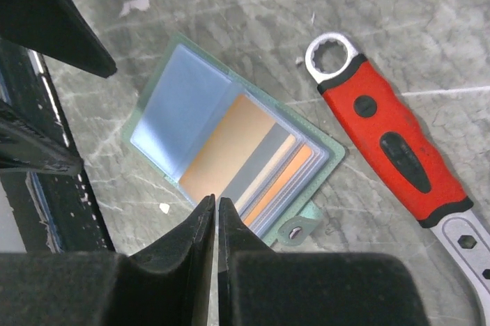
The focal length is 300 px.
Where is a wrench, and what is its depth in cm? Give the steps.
Location: (377, 120)
Endpoints: (398, 198), (445, 166)
Span in the image = √((445 − 398)² + (198 − 166)²) = 57 px
Actual span ≈ 3.1 cm
Distance = focal length × actual span ÷ span in the image = 300 × 3.1 ÷ 57 = 16.3 cm
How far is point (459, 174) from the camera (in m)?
0.18
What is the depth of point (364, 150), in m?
0.19
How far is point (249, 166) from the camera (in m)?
0.21
